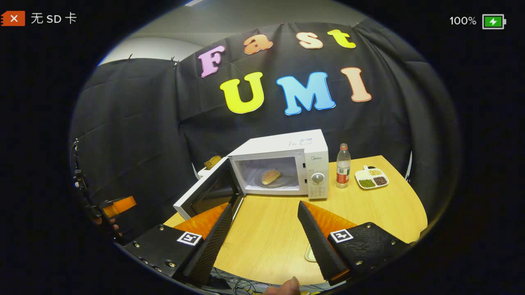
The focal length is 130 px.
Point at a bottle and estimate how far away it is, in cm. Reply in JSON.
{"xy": [342, 166], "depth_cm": 44.3}
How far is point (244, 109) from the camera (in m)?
0.78
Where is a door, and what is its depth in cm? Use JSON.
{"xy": [205, 191], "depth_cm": 35.3}
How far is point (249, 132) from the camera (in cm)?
82.7
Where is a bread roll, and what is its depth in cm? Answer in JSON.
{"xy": [271, 176], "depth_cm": 62.6}
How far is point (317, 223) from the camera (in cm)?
8.9
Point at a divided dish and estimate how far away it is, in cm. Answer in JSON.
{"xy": [371, 179], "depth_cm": 42.2}
